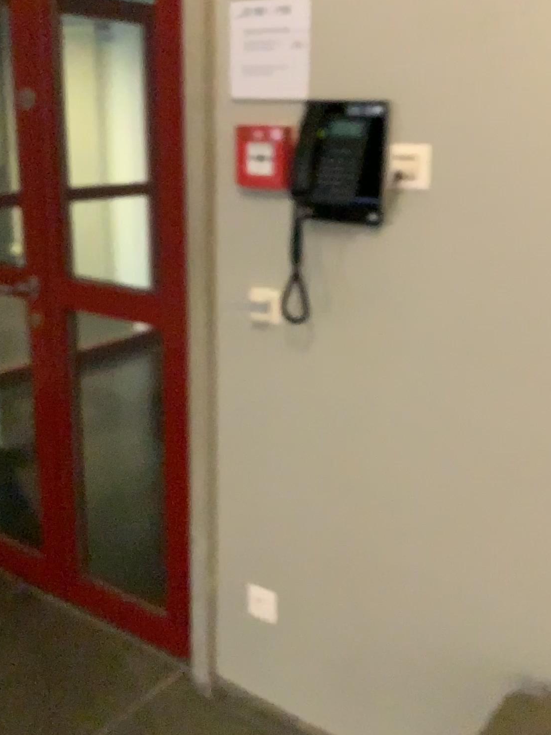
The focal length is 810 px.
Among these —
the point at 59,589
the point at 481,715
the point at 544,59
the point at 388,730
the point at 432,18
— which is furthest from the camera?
the point at 59,589

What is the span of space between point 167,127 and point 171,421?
76 cm

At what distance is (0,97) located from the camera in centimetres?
343

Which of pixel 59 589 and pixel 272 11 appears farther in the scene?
pixel 59 589

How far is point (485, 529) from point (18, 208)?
1.59 metres

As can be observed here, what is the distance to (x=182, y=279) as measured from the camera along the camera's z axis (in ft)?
6.66

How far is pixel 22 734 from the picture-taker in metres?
2.17

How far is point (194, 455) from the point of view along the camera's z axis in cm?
213

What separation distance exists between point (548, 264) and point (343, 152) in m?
0.45

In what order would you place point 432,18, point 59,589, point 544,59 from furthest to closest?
point 59,589 → point 432,18 → point 544,59

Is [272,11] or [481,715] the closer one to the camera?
[272,11]

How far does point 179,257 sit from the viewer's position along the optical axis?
2031 mm

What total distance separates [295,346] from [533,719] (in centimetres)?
91

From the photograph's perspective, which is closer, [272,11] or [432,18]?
[432,18]

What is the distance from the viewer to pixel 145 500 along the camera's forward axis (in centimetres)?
349

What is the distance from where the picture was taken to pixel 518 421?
1.61 m

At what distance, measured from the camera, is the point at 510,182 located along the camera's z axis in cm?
150

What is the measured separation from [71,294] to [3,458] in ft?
5.33

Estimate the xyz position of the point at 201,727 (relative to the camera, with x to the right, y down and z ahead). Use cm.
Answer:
(-19, 95, 220)

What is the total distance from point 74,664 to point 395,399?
4.40 ft

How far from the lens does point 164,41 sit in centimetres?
185

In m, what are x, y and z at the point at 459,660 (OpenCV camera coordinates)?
(0.41, 0.65, 1.84)

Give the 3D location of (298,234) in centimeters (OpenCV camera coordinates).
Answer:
(5, -30, 180)
